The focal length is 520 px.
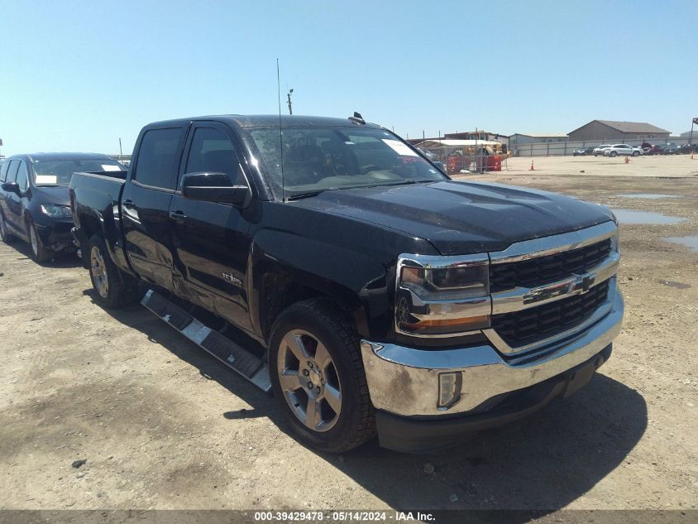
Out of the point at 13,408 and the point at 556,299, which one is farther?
the point at 13,408

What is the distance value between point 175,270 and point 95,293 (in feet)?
10.1

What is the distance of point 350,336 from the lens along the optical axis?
2605 millimetres

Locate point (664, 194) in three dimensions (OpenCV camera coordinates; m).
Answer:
(10.11, -2.17, 16.60)

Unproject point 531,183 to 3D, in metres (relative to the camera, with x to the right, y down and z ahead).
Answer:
(8.18, -3.52, 23.24)

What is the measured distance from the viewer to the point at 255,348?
4203 millimetres

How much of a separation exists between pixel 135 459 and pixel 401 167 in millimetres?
2741

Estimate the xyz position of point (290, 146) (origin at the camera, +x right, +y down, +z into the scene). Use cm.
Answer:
(-41, -82, 368)

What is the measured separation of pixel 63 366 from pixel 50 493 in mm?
1883

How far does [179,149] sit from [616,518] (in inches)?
152

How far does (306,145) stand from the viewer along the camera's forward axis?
376cm

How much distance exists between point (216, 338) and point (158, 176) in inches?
60.5

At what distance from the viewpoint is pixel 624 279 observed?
6.18m

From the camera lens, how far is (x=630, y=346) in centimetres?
429

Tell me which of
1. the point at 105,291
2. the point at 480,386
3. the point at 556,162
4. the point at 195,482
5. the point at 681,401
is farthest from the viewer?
the point at 556,162

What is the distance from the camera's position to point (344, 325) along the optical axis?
264 cm

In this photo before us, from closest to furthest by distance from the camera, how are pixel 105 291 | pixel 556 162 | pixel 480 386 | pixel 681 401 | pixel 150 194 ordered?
pixel 480 386 < pixel 681 401 < pixel 150 194 < pixel 105 291 < pixel 556 162

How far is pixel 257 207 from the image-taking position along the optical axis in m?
3.23

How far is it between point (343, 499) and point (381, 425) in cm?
47

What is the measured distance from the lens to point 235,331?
455 centimetres

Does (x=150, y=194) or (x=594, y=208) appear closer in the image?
(x=594, y=208)

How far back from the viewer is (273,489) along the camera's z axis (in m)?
2.71
